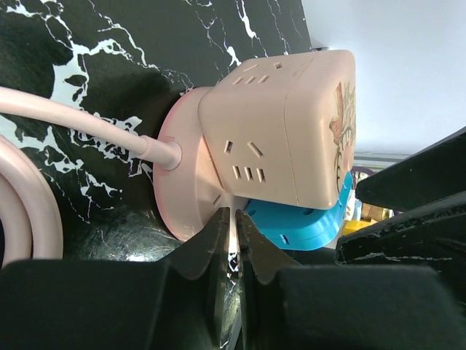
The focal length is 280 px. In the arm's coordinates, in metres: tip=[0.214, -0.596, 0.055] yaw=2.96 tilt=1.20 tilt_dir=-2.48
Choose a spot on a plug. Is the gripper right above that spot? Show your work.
Plug: at (277, 120)
Spot straight below the gripper: (225, 213)
Error right in the image: about -0.026 m (measured parallel to the ground, though from here the point appears right of the landing spot)
Error up in the image: about 0.045 m
Image right, in the arm's axes = (cos(yaw), sin(yaw)) = (cos(2.96), sin(2.96)) = (-0.984, 0.181)
Image up, in the arm's axes = (-sin(yaw), cos(yaw)) = (-0.181, -0.984)
Move = error right * image right + error up * image up = -0.026 * (-0.984, 0.181) + 0.045 * (-0.181, -0.984) = (0.017, -0.049) m
New position = tip + move = (0.214, -0.596) + (0.017, -0.049) = (0.231, -0.645) m
Length of the move = sqrt(0.017^2 + (-0.049)^2) = 0.052 m
Lined up (within 0.02 m)? 0.052 >= 0.02, so no
